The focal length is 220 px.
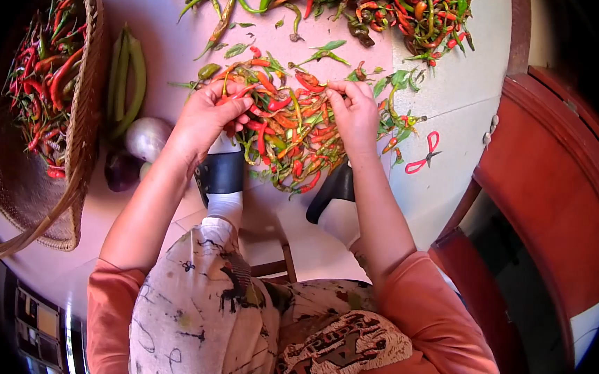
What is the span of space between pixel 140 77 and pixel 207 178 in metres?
0.216

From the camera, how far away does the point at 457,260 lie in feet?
4.792

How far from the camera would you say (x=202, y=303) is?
14.3 centimetres

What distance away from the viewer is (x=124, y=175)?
290 mm

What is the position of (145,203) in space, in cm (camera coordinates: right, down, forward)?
(-17.4, 1.8, 19.6)

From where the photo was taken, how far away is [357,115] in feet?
0.948

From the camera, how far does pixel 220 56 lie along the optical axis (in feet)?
0.892

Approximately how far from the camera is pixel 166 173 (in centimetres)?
20.7

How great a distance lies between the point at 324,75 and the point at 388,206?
24.9 cm

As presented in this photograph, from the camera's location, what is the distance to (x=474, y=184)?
959 millimetres

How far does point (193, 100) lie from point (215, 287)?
21.1 centimetres

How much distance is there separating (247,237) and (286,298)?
0.380 m

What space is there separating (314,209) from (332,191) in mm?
83

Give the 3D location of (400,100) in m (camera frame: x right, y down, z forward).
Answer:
(0.235, -0.201, 0.432)

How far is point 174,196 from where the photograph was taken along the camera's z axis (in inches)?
9.12

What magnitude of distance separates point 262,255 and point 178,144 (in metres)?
0.573

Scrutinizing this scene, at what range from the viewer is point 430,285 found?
212 mm

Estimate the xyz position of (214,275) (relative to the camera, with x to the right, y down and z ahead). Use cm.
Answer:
(-8.3, 8.6, 18.6)
